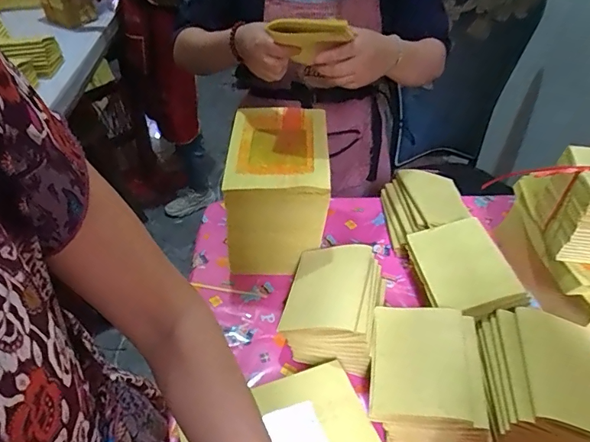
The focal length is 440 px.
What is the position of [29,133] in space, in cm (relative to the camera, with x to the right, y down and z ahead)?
(-14.3, -4.7, 22.9)

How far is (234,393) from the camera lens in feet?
1.038

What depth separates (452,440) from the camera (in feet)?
1.776

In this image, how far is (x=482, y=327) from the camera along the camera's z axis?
0.653 meters

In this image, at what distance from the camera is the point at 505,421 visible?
54.3 cm

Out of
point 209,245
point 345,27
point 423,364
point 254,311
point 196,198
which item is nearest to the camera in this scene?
point 423,364

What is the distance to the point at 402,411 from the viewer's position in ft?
1.744

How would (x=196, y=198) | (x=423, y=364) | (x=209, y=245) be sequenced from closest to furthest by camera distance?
(x=423, y=364) → (x=209, y=245) → (x=196, y=198)

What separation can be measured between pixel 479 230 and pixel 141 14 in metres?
1.343

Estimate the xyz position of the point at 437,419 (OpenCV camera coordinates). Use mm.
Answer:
(163, 230, 523)

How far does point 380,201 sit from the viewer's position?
2.973 feet

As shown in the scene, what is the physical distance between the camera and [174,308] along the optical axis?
31.7 centimetres

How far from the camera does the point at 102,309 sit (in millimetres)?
307

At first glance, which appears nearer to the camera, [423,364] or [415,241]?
[423,364]

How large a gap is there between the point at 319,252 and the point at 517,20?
940 millimetres

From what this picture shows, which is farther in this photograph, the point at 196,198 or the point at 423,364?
the point at 196,198

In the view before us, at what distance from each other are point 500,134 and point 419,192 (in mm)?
756

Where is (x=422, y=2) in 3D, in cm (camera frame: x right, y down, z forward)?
(26.1, -45.3, 96.0)

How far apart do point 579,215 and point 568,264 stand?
0.081 meters

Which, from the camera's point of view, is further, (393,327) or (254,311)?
(254,311)

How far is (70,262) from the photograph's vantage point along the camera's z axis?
27.5 centimetres

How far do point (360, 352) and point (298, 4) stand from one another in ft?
2.049

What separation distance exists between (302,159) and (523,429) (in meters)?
0.452
